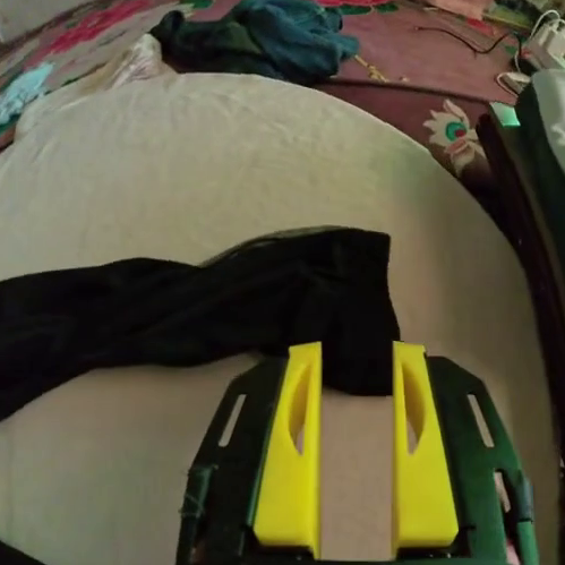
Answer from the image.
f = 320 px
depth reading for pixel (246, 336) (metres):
0.26
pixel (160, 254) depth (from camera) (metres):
0.32
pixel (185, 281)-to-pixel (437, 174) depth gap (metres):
0.05
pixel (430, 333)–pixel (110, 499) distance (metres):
0.33
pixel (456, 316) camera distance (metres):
0.26
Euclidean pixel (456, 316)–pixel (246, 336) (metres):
0.19
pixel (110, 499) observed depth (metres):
0.22
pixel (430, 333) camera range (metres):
0.26
